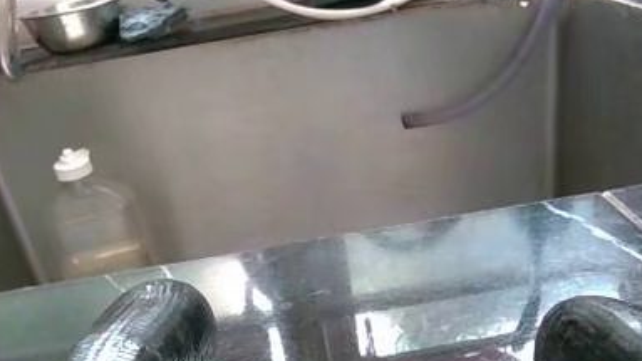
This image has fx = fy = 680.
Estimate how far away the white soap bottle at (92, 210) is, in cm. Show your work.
Physical size ≈ 6.7 cm
Opposite edges: (52, 215), (135, 206)
Size in pixels = √((135 − 52)² + (215 − 206)²) = 83 px
Depth = focal length × physical size / size in pixels = 680 × 6.7 / 83 = 54.9 cm
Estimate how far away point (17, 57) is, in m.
0.561
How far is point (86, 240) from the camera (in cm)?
56.6
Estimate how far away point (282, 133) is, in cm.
61.3
